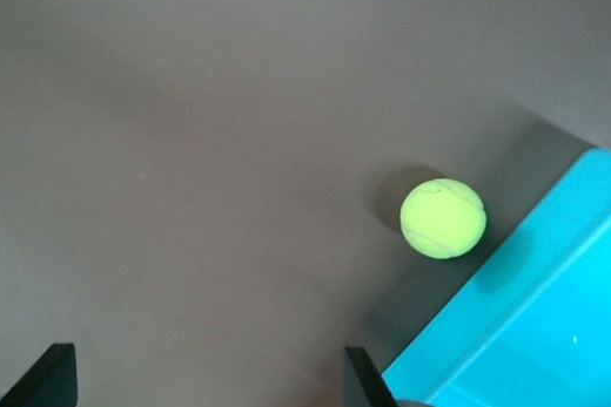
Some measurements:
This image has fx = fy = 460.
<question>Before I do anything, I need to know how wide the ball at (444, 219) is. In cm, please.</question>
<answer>7 centimetres</answer>
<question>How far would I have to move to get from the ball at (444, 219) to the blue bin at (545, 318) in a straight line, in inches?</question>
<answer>7 inches</answer>
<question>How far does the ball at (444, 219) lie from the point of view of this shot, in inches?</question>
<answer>14 inches</answer>
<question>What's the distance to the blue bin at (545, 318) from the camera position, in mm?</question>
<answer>423 millimetres</answer>
